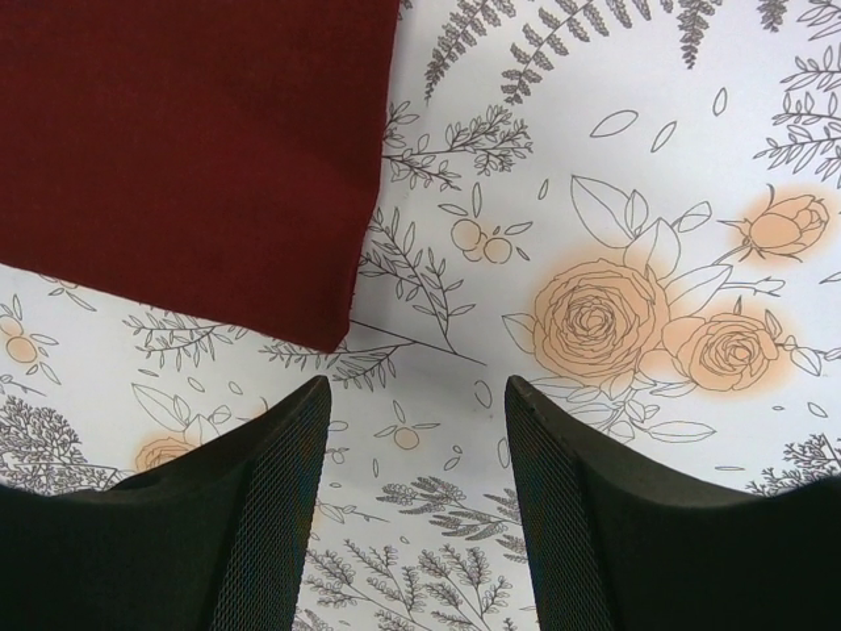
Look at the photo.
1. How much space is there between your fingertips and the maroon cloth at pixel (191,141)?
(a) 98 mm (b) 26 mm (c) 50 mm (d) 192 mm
(a)
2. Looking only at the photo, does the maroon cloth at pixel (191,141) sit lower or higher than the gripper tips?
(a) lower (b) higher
(b)
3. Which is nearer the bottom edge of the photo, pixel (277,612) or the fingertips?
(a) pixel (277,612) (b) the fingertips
(a)
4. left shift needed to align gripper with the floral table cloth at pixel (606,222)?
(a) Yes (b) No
(b)
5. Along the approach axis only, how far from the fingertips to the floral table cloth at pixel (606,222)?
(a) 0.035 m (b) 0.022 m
(a)
